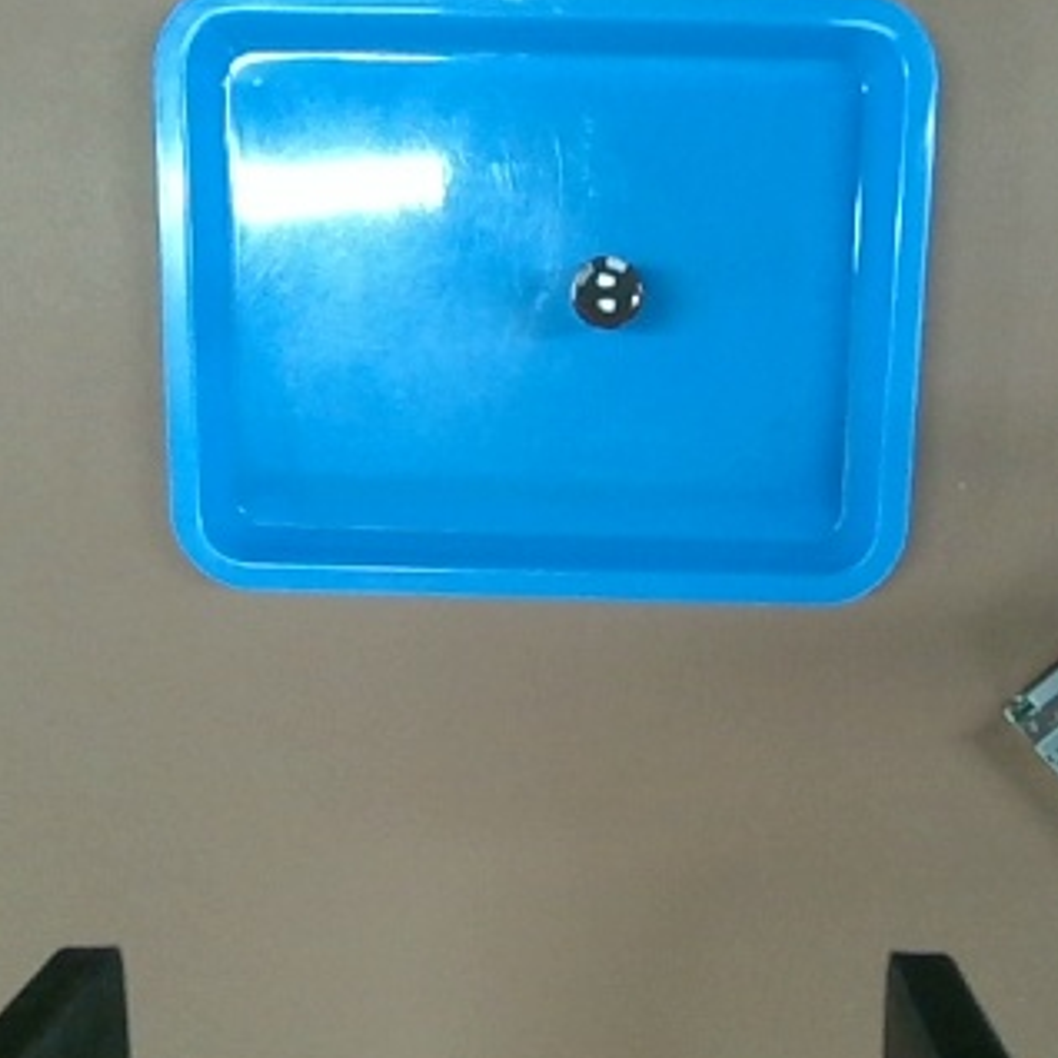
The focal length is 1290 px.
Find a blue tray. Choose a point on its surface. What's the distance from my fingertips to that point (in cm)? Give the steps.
Where the fingertips would meet: pixel (505, 1024), depth ~ 16.4 cm
Blue tray: pixel (514, 14), depth ~ 54.2 cm
Forward = object depth - fingertip depth = 54.2 - 16.4 = 37.8 cm
Right of the fingertips ~ -2.0 cm
Down from the fingertips ~ -28.2 cm
Straight-line distance = sqrt(forward**2 + right**2 + down**2) = sqrt(37.8**2 + (-2.0)**2 + (-28.2)**2) = 47.2 cm
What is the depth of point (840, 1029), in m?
0.660
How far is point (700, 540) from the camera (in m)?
0.607
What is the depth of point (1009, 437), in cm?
60.1
